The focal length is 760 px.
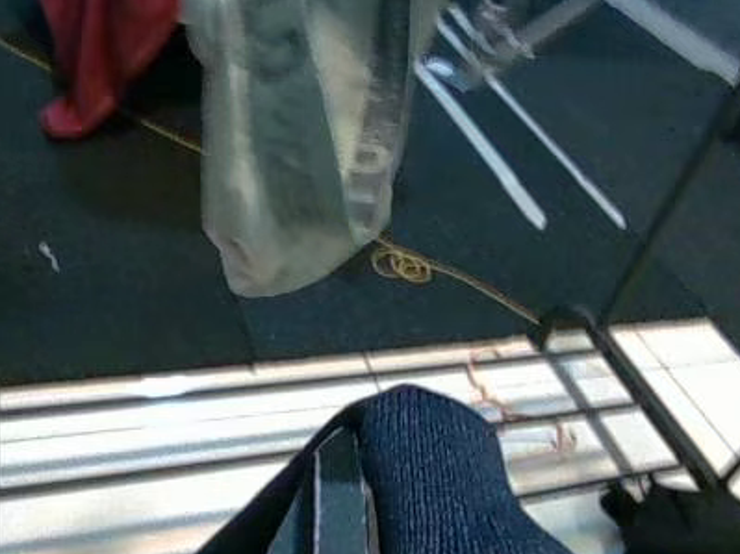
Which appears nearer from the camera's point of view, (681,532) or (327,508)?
(327,508)

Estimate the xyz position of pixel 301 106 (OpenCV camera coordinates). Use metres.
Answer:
(-0.036, -0.087, 0.387)

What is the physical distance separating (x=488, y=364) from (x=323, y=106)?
0.915 metres

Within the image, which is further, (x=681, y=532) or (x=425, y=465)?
(x=681, y=532)

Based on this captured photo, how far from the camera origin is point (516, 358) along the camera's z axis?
1262 millimetres

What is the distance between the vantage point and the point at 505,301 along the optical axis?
4.530 ft

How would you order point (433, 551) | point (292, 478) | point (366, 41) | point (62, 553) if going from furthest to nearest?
point (62, 553), point (366, 41), point (292, 478), point (433, 551)

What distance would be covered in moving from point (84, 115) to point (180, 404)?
719mm

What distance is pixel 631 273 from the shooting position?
112.1 cm

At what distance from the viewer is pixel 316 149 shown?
1.303 feet

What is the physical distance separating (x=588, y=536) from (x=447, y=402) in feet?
3.488

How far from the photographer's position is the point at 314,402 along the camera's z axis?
1114 mm

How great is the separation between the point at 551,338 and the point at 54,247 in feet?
2.818

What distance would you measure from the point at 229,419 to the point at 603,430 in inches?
23.31

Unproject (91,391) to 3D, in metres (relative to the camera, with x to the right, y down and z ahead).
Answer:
(-0.394, 0.163, 1.036)

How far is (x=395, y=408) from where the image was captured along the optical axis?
0.096 meters

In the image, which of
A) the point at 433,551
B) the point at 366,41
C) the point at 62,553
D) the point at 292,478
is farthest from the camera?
the point at 62,553

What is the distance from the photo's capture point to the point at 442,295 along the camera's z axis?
1.350 metres

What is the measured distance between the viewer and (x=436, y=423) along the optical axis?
0.302 feet

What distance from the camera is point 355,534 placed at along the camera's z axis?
7.6 cm

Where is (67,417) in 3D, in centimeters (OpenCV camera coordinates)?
(-41.3, 19.3, 99.5)

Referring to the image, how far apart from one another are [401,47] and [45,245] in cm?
102.0

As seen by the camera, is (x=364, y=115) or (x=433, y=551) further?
(x=364, y=115)
